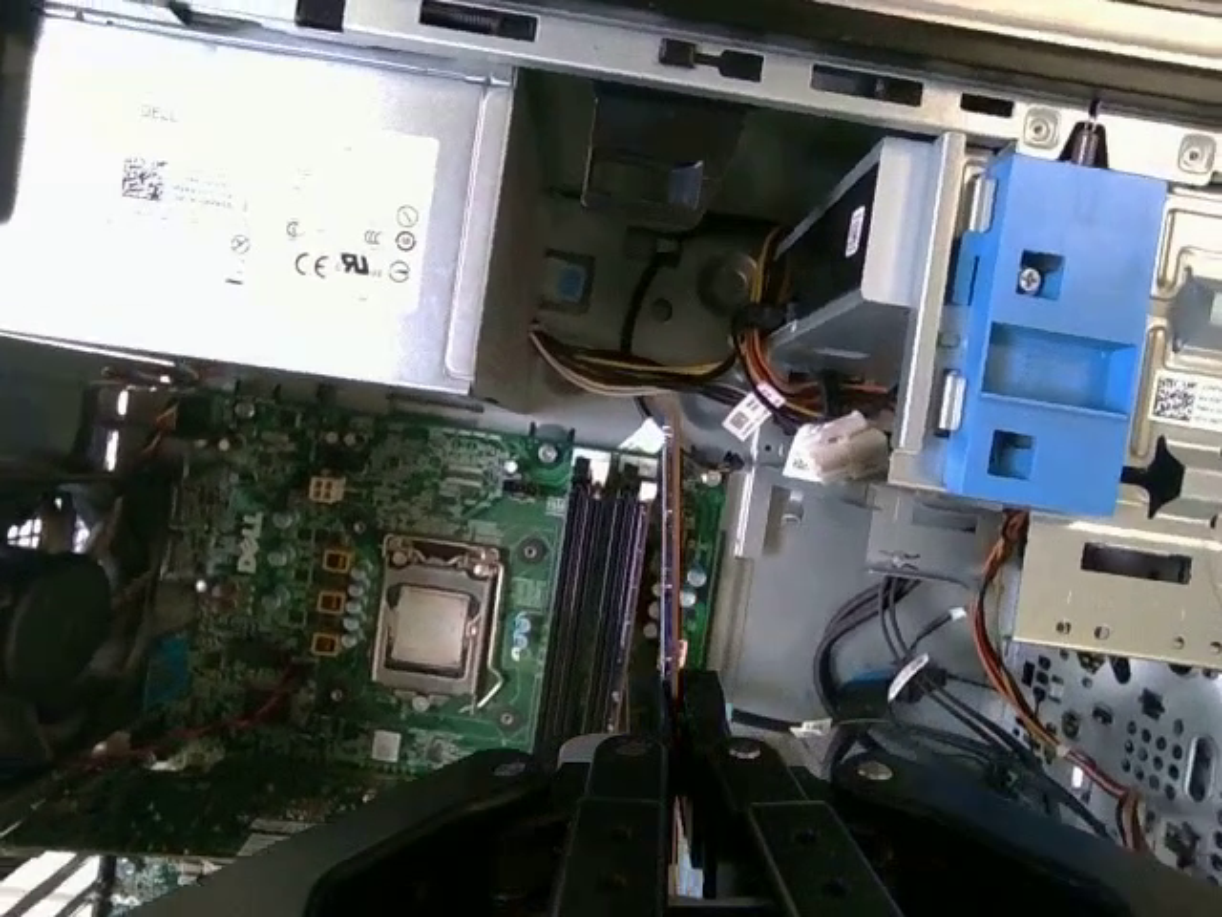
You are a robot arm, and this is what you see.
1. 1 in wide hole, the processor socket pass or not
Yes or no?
no
